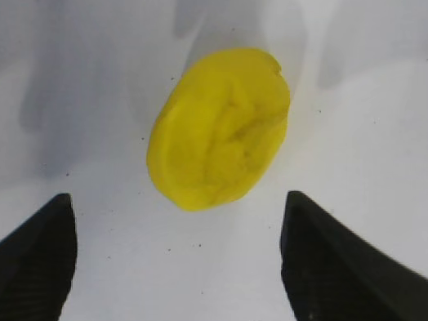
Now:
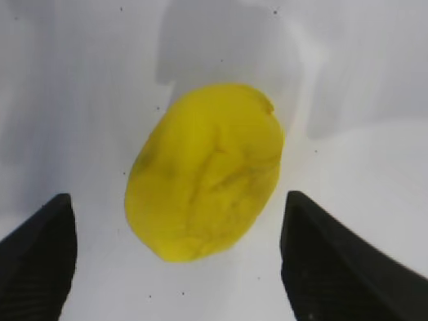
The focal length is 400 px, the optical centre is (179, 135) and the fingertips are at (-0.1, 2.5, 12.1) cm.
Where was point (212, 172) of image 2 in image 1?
[226, 124]
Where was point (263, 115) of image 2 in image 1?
[271, 74]
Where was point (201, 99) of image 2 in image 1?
[216, 60]
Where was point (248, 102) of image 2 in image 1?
[258, 61]
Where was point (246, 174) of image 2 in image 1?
[257, 126]
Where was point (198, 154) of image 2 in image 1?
[213, 109]
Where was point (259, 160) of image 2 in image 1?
[268, 113]
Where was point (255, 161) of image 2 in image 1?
[265, 114]
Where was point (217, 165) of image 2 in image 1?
[231, 118]
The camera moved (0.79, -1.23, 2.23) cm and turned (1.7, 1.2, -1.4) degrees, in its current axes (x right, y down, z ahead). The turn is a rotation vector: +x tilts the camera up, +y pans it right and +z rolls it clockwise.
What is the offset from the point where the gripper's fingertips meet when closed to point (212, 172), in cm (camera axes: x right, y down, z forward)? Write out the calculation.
In image 1: (226, 124)
Lens distortion: small
Without the rotation = (226, 124) rotated by (-1.7, -1.2, 1.4) degrees = (218, 137)
Shift in y = 137 - 172 = -35 px
Pixels from centre = 137 - 135 = 2 px
Depth = (focal length * move down - pixels from centre * move ahead) / shift = (400 * (-1.23) - 2 * 2.23) / (-35) = (-492 - 4.46) / (-35) = -496.46 / (-35) = 14.2 cm
Right of the camera = (x - centre x) * depth / focal length = (212 - 179) * 14.2 / 400 = 1.2 cm
Down from the camera = (y - centre y) * depth / focal length = (172 - 135) * 14.2 / 400 = 1.3 cm
Offset = (right, down, depth) - fingertips = (1.2, 1.3, 14.2) - (-0.1, 2.5, 12.1) = (1.3, -1.2, 2.1) cm
If I closed now, would that point be between the fingertips? no
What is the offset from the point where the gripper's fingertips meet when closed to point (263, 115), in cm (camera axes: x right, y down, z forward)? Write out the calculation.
In image 1: (271, 74)
Lens distortion: small
Without the rotation = (271, 74) rotated by (-1.7, -1.2, 1.4) degrees = (263, 88)
Shift in y = 88 - 115 = -27 px
Pixels from centre = 88 - 135 = -47 px
Depth = (focal length * move down - pixels from centre * move ahead) / shift = (400 * (-1.23) - (-47) * 2.23) / (-27) = (-492 - (-104.81)) / (-27) = -387.19 / (-27) = 14.3 cm
Right of the camera = (x - centre x) * depth / focal length = (263 - 179) * 14.3 / 400 = 3.0 cm
Down from the camera = (y - centre y) * depth / focal length = (115 - 135) * 14.3 / 400 = -0.7 cm
Offset = (right, down, depth) - fingertips = (3.0, -0.7, 14.3) - (-0.1, 2.5, 12.1) = (3.1, -3.2, 2.2) cm
If I closed now, would that point be between the fingertips? no
